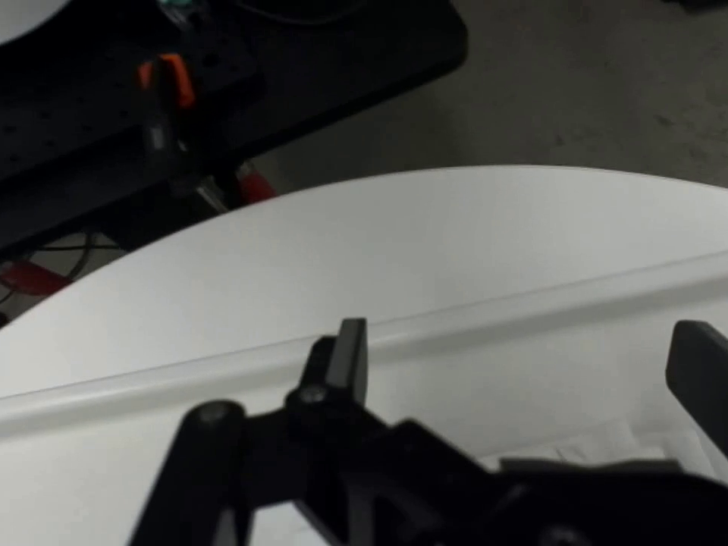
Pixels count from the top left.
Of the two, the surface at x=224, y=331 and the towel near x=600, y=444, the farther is the surface at x=224, y=331.
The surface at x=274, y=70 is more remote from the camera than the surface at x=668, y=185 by 10 cm.
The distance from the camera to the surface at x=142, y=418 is 30 cm.
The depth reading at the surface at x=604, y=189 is 30 cm.
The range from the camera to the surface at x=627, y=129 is 130 cm.
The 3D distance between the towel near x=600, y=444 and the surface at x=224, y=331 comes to 20 cm.
